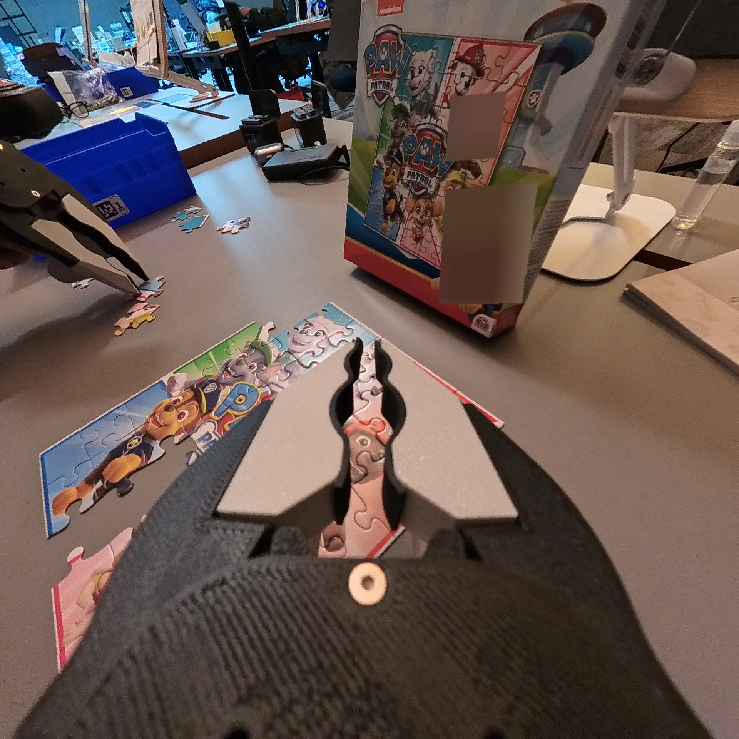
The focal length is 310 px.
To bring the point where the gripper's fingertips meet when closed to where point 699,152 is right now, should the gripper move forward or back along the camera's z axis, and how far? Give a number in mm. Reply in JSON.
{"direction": "forward", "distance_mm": 1603}

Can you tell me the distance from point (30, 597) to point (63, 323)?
30.4 centimetres

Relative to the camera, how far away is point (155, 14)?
0.823 m

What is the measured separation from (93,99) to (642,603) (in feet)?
7.419

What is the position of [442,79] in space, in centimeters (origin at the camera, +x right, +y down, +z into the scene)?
(4.5, -18.1, 19.3)

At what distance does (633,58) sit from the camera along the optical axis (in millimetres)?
153

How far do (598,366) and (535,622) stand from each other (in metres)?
0.222

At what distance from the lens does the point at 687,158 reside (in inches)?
68.63

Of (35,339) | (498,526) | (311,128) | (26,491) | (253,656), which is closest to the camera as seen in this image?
(253,656)

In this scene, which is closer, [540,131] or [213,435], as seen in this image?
[540,131]

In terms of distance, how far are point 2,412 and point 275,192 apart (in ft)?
1.440

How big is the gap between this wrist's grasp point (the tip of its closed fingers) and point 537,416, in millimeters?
127

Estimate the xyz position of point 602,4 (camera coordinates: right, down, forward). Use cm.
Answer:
(10.1, -15.8, 13.4)

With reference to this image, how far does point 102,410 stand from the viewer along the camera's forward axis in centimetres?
26.4

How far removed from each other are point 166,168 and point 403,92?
483mm

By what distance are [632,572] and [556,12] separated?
0.265 metres

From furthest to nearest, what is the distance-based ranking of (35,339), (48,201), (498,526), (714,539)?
(35,339) → (48,201) → (714,539) → (498,526)

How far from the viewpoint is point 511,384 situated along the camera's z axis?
218 millimetres

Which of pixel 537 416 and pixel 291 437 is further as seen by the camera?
pixel 537 416

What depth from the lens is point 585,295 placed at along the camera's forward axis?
26.1 cm

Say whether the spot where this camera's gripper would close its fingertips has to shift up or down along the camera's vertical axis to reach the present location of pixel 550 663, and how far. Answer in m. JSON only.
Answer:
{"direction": "down", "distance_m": 0.054}

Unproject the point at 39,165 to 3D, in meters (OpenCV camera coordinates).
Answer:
(-0.324, -0.200, 0.304)

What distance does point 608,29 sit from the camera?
0.444ft

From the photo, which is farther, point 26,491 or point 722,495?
point 26,491

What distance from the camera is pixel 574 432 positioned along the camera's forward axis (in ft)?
0.624

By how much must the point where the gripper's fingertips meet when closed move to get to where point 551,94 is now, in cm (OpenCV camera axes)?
(9.2, -12.5, 0.4)

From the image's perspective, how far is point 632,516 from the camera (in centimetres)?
15.9
